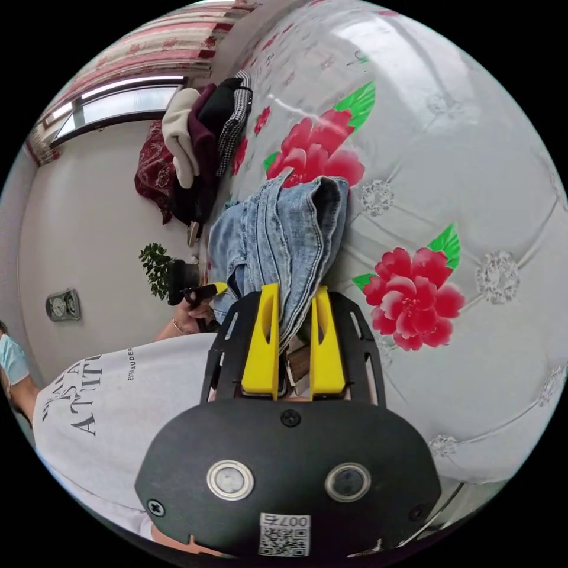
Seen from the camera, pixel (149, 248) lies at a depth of 76cm.
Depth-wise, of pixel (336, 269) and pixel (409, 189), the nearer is pixel (409, 189).
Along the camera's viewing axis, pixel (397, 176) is 8cm out.
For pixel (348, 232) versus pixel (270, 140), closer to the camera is pixel (348, 232).
